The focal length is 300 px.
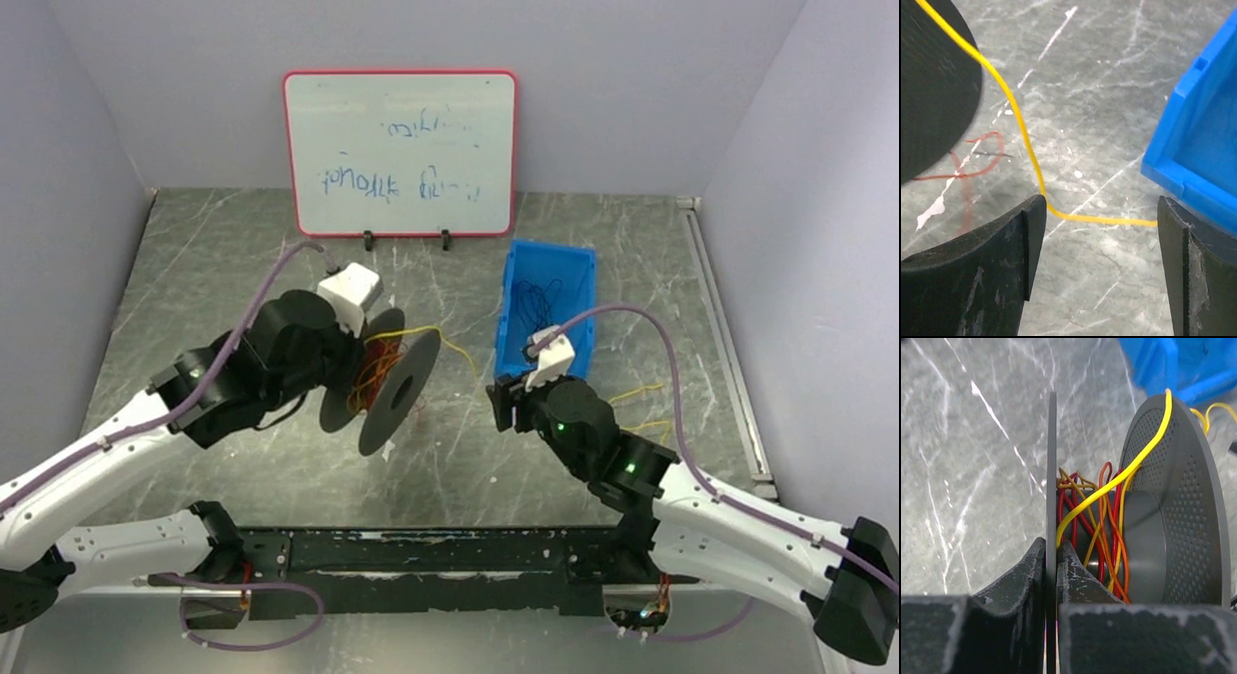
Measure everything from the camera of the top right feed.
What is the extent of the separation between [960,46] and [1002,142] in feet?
0.70

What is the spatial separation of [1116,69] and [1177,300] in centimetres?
30.3

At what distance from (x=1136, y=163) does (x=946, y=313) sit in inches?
10.27

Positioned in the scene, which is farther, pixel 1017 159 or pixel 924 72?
pixel 1017 159

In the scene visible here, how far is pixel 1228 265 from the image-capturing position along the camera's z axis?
57 millimetres

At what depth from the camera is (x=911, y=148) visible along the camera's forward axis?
138 mm

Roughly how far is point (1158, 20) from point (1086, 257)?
30.4cm

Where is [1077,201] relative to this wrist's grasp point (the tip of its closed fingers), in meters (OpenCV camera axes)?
(-0.007, 0.015, 0.155)

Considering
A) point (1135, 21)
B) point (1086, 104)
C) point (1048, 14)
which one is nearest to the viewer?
point (1086, 104)

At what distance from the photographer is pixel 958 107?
0.454ft

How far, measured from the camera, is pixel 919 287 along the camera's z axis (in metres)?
0.06

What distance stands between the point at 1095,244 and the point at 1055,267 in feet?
0.14

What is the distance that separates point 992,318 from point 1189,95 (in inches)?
7.16

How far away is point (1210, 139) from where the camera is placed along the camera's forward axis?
29.7cm

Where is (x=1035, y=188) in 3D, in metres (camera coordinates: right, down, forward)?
(-0.032, 0.021, 0.316)

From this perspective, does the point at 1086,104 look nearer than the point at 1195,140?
No

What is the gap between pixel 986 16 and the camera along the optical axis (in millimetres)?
422

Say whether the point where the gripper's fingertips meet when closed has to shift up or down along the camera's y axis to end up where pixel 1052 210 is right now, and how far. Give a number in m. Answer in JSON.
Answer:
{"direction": "down", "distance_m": 0.024}

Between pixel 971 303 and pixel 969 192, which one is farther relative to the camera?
pixel 969 192

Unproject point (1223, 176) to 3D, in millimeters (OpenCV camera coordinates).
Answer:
(152, 8, 281)

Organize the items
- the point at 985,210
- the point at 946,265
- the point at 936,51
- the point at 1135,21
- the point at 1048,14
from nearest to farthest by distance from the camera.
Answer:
the point at 946,265 < the point at 936,51 < the point at 985,210 < the point at 1135,21 < the point at 1048,14

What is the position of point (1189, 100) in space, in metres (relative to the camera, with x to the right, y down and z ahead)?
(0.088, -0.050, 0.213)

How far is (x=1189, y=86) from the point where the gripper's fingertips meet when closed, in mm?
115

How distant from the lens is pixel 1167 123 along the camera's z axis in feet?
0.72

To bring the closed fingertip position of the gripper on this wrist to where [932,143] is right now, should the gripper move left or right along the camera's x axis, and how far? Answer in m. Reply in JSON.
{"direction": "left", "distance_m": 0.074}

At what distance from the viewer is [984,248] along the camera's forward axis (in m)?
0.09

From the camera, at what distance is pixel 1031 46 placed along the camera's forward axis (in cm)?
39.0
